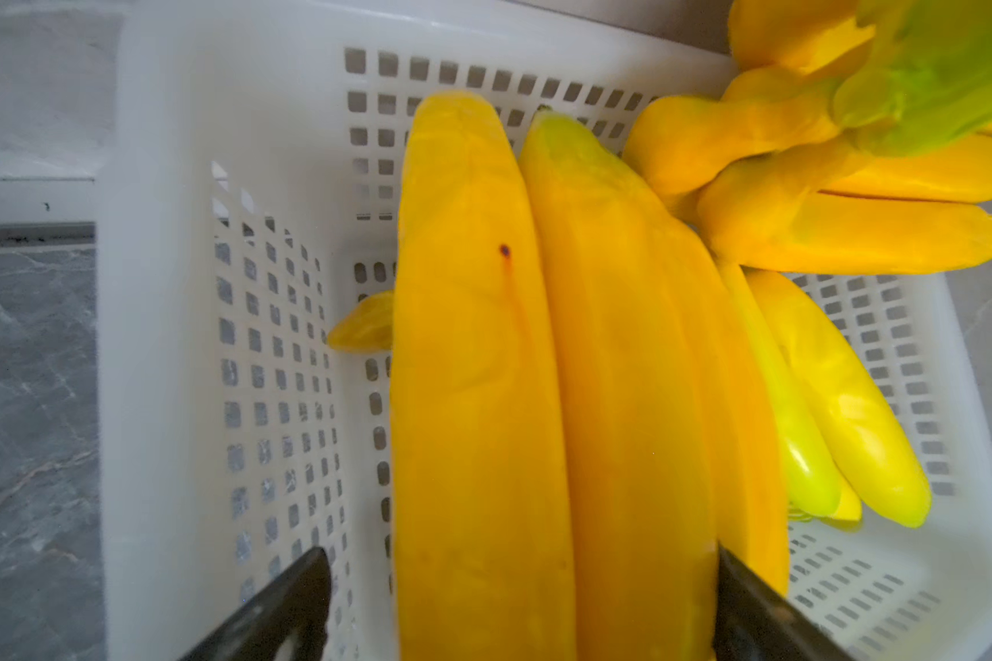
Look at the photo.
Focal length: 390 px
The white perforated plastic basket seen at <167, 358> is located 93mm from the end effector's fingertips.
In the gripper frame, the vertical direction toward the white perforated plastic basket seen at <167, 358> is up.
